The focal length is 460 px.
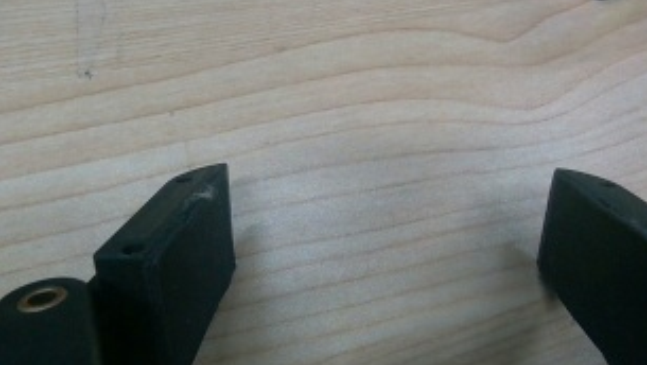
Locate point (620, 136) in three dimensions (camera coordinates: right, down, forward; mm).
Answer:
(78, -12, 116)

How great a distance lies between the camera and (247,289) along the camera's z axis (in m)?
0.101

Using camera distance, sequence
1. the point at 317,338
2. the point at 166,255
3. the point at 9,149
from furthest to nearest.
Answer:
1. the point at 9,149
2. the point at 317,338
3. the point at 166,255

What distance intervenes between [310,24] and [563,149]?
80 mm

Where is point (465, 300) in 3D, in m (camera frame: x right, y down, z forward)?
(0.031, 0.025, 0.098)

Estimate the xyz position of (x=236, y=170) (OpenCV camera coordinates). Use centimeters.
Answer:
(-2.1, -0.3, 11.5)

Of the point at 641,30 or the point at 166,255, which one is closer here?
the point at 166,255

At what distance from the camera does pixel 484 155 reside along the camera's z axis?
115mm

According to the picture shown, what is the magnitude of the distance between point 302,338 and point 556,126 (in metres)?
0.084

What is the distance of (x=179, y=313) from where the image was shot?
0.068 metres

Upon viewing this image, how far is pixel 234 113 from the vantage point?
4.88 inches

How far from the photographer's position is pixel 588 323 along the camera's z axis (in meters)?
0.075

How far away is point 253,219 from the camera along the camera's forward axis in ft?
0.358

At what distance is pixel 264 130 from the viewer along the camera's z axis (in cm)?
12.1

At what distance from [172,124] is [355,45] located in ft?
0.183

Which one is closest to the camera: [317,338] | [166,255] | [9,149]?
[166,255]

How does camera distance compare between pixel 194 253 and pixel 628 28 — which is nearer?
pixel 194 253

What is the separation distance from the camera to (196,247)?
0.075 metres

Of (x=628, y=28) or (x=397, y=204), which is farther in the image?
(x=628, y=28)

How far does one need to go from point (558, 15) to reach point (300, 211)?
101mm

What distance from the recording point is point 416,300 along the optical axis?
9.8 centimetres

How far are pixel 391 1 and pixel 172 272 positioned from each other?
112 mm

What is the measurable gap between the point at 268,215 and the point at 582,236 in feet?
0.217
